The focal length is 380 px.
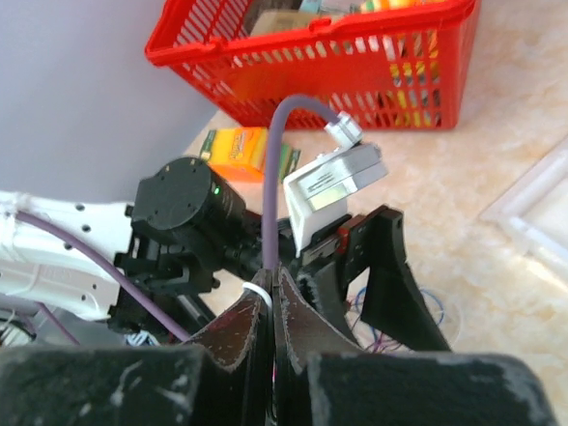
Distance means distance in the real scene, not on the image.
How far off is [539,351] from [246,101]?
0.520m

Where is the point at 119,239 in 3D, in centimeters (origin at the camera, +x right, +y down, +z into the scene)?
(-14.1, 2.2, 32.2)

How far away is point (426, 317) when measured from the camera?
28.1 centimetres

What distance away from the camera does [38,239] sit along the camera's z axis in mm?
313

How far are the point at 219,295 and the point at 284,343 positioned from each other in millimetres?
560

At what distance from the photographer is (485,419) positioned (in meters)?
0.030

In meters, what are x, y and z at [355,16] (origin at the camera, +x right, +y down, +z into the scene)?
(0.073, -0.199, 0.386)

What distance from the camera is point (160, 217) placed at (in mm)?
253

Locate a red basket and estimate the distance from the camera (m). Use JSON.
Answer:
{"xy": [359, 73], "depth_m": 0.478}

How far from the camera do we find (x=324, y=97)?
0.551 meters

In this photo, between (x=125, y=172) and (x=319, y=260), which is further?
(x=125, y=172)

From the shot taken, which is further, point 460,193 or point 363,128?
point 363,128

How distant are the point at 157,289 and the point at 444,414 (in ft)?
1.103

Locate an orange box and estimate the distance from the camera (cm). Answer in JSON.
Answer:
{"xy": [242, 146], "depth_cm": 63.5}

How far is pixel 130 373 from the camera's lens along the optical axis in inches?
1.25

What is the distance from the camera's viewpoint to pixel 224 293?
613 mm

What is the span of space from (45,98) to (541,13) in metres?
0.799

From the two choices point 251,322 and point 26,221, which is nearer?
point 251,322

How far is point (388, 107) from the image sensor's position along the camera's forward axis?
533mm
